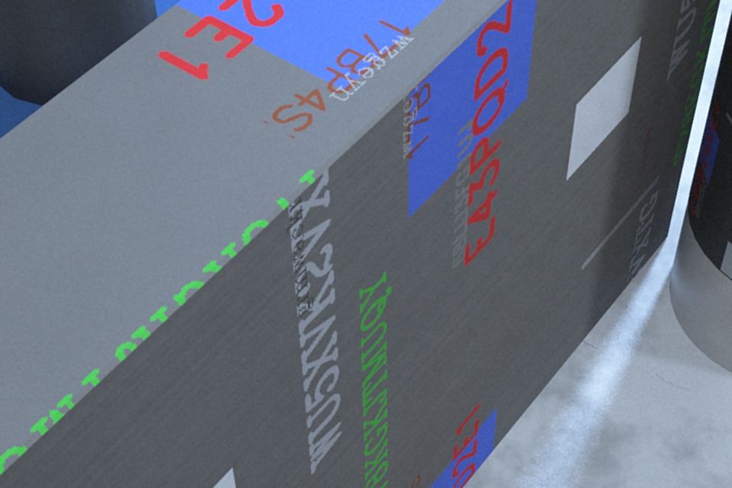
Would you say point (534, 409) lies more than 60 cm from where the camera is? (Y/N)
Answer:
N
Camera-wise, point (544, 481) or point (357, 91), which is closer?
Answer:
Going with point (357, 91).
Can you measure point (623, 175) to point (534, 409)?
Answer:
Close to 8.3 cm.
Given point (664, 237) and point (623, 175), return the one farther from the camera.
Answer:
Point (664, 237), by depth.
Find the depth of point (647, 274).
Answer:
Approximately 47.7 cm.
Point (458, 476) is less than 30 cm from camera, true? (Y/N)
Answer:
N
In three-dimensional space, how far apart are point (647, 274) and point (357, 91)?
Answer:
Straight line: 23.6 cm.
